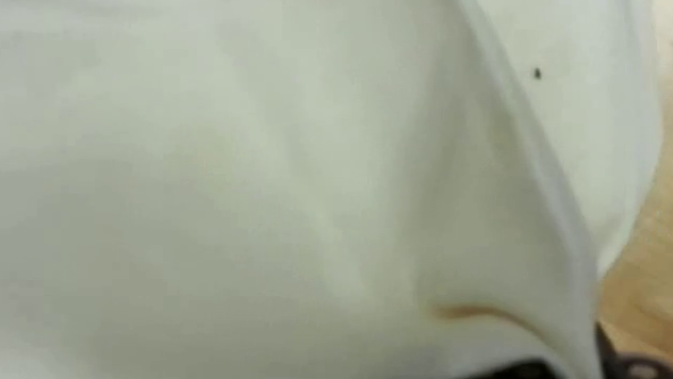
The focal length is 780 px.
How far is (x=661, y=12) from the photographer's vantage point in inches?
9.19

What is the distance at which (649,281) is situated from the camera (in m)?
0.279

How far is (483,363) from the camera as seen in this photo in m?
0.125

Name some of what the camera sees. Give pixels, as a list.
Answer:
- cloth (168, 191)

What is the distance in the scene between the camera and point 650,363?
12.4 centimetres

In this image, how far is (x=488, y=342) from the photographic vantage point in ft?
0.416

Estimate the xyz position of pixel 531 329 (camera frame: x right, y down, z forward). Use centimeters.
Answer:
(3.4, 2.4, 13.3)

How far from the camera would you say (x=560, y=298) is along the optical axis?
131 millimetres

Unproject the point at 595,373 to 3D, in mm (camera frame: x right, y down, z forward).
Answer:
(43, 31, 125)

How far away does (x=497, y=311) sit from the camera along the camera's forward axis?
136 millimetres

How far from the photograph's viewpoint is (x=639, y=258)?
0.900 feet
